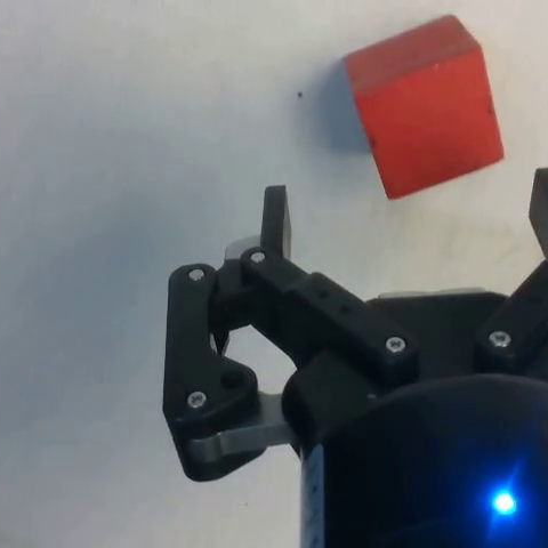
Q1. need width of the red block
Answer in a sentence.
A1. The physical width of the red block comes out to 5.0 cm.

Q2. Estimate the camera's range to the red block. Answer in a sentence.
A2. From the lens, the red block is about 26.8 cm away.

